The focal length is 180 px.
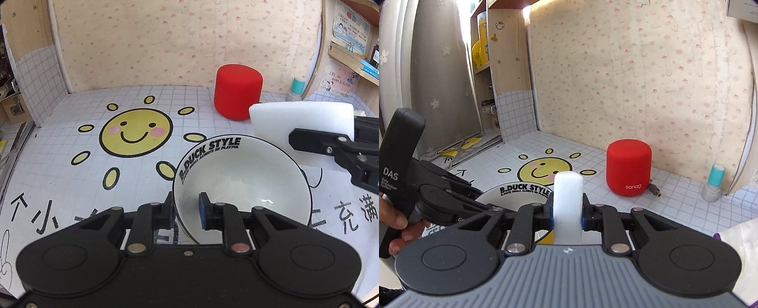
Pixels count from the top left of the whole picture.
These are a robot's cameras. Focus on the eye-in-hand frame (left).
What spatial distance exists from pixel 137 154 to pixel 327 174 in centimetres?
28.8

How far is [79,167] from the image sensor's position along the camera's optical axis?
212mm

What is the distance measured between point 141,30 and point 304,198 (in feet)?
1.219

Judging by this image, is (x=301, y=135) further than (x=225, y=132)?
No

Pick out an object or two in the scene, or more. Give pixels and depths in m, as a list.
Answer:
- red cylindrical speaker (238, 91): 0.243 m
- sun-face mat (136, 132): 0.264 m
- white bowl (241, 179): 0.177 m
- white sponge block (301, 123): 0.123 m

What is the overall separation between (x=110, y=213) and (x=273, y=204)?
0.143 m

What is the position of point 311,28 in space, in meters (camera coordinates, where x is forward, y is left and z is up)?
(0.229, -0.265, 0.270)

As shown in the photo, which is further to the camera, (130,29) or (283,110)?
(130,29)

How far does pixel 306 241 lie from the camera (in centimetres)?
5.3

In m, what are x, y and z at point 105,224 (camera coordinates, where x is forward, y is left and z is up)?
(0.073, 0.040, -0.034)

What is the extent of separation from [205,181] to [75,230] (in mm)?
123

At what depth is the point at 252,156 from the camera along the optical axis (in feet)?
0.545

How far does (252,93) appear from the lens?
247mm

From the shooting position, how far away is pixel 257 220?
0.268ft

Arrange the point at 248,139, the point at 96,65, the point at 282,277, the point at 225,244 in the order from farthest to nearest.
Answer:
the point at 96,65 > the point at 248,139 > the point at 225,244 > the point at 282,277

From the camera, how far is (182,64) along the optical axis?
0.338 m

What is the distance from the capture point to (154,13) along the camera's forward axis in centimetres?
24.7

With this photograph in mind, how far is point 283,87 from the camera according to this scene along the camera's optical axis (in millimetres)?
360
